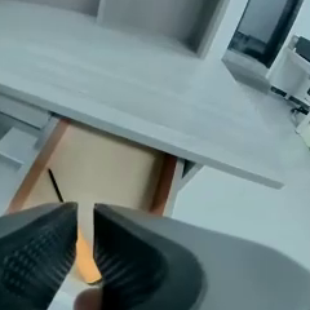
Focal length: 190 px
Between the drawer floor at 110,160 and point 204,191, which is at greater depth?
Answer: point 204,191
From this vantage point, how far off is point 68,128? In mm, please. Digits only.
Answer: 298
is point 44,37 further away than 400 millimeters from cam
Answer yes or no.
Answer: no
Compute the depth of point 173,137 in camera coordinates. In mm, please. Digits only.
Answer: 196
